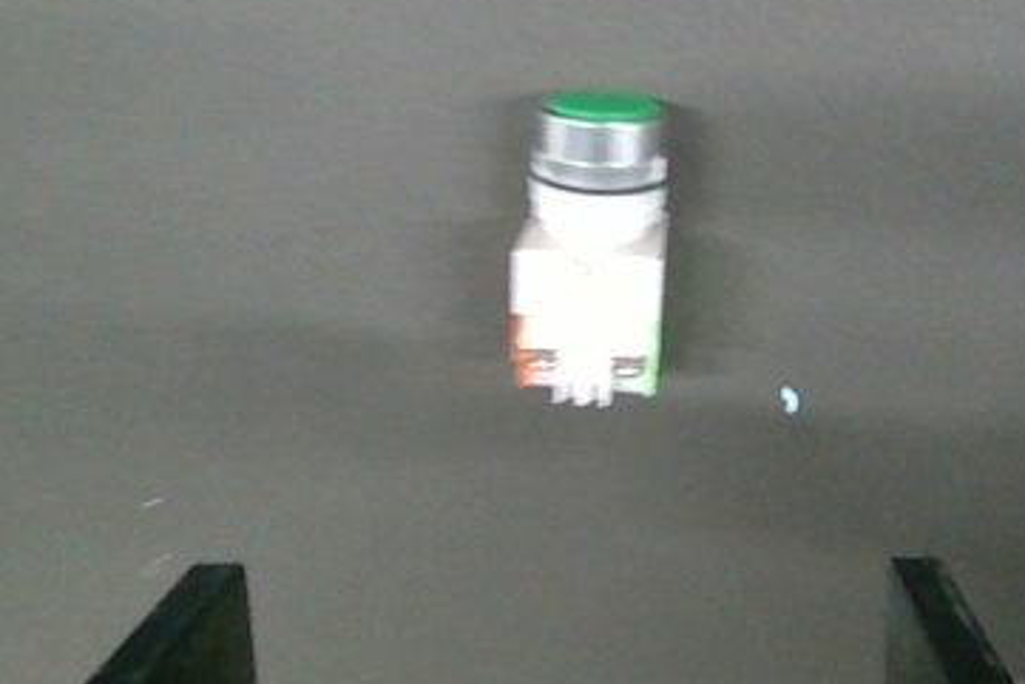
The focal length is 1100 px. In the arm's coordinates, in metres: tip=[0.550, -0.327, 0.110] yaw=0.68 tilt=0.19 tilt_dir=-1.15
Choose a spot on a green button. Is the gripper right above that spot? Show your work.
Green button: at (586, 106)
Going straight down, the gripper lands at: (612, 403)
Error right in the picture ≈ -0.005 m
Error up in the picture ≈ 0.063 m
Picture right, in the arm's axes = (cos(yaw), sin(yaw)) = (cos(0.68), sin(0.68)) = (0.778, 0.629)
Picture up, in the arm's axes = (-sin(yaw), cos(yaw)) = (-0.629, 0.778)
Move = error right × picture right + error up × picture up = -0.005 × (0.778, 0.629) + 0.063 × (-0.629, 0.778) = (-0.044, 0.046) m
New position = tip + move = (0.550, -0.327) + (-0.044, 0.046) = (0.506, -0.281) m
Distance to move = √((-0.044)² + 0.046²) = 0.064 m
Lined up (within 0.02 m)? 0.064 ≥ 0.02, so no
